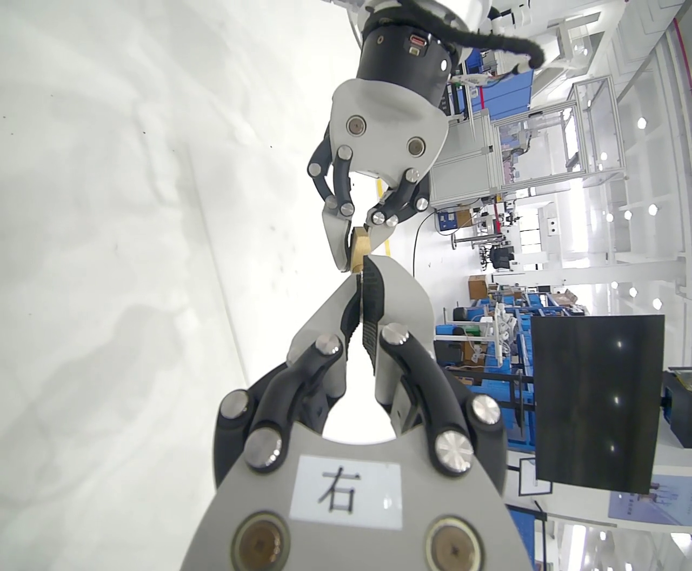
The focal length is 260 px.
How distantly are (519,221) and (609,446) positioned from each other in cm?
565.0

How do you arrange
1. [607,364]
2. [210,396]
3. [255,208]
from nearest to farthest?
1. [210,396]
2. [255,208]
3. [607,364]

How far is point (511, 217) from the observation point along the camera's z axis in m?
5.998

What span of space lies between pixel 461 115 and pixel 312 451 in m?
3.250

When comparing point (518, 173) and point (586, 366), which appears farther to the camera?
point (518, 173)

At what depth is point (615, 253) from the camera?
5.145 m

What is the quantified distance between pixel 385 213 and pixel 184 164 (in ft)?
0.641

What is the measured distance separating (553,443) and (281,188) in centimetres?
266.9

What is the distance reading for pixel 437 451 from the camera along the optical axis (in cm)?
5.8

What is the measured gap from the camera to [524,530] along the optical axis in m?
2.283

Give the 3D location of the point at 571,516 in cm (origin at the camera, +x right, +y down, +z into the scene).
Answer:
(248.1, 273.8, 251.7)

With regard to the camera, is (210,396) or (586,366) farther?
(586,366)

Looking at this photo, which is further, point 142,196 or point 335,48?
point 335,48

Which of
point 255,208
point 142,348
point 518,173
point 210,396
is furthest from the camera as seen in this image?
point 518,173

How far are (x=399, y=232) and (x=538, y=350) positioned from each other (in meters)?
1.560

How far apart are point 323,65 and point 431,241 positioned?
349.4 cm

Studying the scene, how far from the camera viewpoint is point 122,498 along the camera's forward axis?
173 millimetres

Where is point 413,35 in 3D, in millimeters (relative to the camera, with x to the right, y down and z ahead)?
(42, -157, 160)

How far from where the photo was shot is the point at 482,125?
2.869 metres

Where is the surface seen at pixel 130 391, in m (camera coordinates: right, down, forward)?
(-0.174, 0.093, 0.188)

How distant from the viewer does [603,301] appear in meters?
5.458

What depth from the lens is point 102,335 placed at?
0.177 m

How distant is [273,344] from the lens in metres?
0.302
